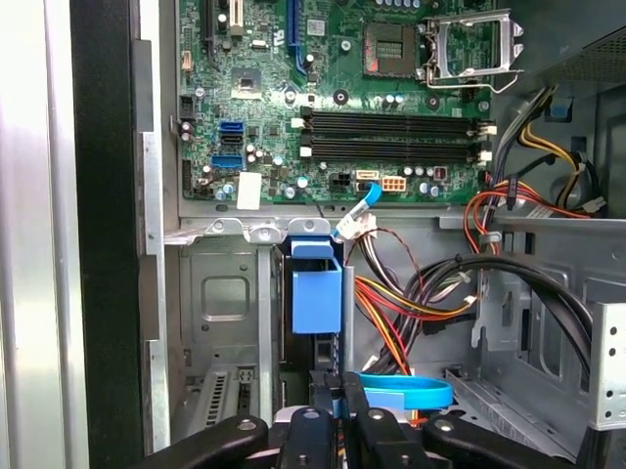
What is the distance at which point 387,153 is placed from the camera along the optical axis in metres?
0.301

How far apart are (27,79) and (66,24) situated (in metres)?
0.022

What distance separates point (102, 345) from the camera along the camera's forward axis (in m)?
0.136

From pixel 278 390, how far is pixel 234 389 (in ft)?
0.385

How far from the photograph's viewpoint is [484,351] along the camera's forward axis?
330 millimetres

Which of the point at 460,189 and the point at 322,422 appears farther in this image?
the point at 460,189

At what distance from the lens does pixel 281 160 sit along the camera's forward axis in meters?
0.290

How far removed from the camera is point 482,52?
31.1 cm

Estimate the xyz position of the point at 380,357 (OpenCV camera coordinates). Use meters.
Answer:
(0.046, 0.079, 0.259)

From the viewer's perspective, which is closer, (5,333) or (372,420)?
(372,420)

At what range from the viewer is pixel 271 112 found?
0.958 feet

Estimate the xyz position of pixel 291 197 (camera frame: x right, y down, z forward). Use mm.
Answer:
(-16, -32, 299)

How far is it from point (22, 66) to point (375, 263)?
9.20 inches

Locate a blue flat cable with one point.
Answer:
[407, 391]

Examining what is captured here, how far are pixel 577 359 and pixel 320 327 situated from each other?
0.175 m

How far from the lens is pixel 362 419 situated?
10.9cm

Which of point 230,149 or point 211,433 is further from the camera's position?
point 230,149

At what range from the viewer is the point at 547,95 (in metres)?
0.307
